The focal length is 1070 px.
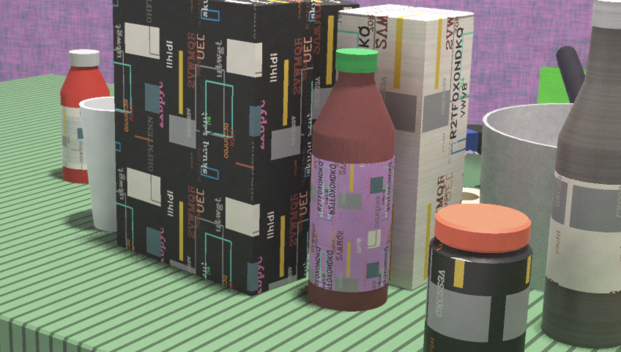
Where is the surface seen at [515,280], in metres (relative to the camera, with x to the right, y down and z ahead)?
(0.124, 0.063, 0.650)

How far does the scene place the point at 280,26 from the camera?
0.77m

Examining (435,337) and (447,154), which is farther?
(447,154)

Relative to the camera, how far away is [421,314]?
0.78m

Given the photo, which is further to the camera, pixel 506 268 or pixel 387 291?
pixel 387 291

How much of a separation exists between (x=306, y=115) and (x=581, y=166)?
0.700ft

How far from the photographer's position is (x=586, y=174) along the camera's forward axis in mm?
701

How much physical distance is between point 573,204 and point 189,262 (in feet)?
1.00

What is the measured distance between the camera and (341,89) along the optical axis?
2.482 feet

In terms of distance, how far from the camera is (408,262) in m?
0.82

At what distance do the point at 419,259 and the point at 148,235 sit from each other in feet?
0.73

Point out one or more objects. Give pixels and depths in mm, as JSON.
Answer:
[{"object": "box", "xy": [215, 136], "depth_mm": 800}, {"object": "jar", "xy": [478, 280], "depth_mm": 645}]

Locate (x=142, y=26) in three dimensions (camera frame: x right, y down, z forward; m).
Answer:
(-0.131, -0.117, 0.836)

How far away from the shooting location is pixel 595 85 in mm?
701

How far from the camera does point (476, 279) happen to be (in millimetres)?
645

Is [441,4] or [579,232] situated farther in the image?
[441,4]

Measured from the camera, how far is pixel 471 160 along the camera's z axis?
111.2 cm

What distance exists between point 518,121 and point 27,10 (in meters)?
2.87
